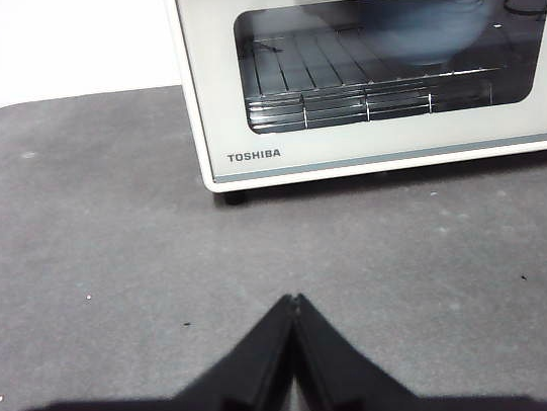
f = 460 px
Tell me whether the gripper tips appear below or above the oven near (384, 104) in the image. In the image, the gripper tips are below the oven near (384, 104).
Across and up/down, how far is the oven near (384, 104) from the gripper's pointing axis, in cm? It's 6.9 cm to the right and 2.8 cm up.
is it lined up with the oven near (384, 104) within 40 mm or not no
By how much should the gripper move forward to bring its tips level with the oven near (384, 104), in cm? The oven near (384, 104): 25.5 cm.
